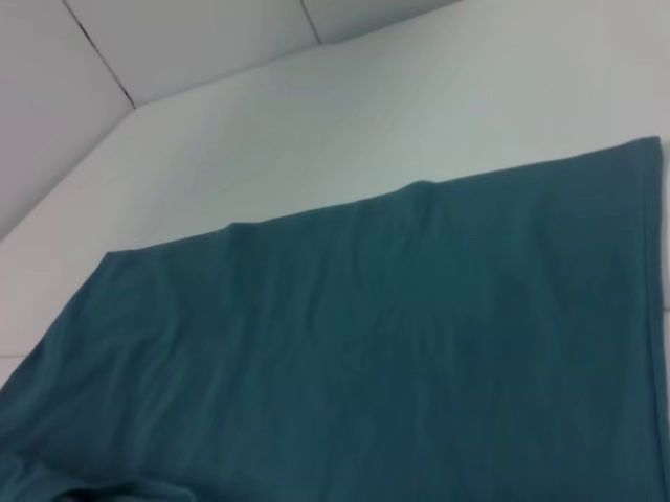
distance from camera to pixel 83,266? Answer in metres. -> 0.70 m
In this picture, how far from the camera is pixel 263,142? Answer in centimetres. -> 75 cm
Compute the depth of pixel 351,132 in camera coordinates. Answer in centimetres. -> 66 cm
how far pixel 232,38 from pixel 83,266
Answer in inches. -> 18 in
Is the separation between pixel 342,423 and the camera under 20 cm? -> no
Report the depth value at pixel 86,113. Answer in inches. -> 41 in
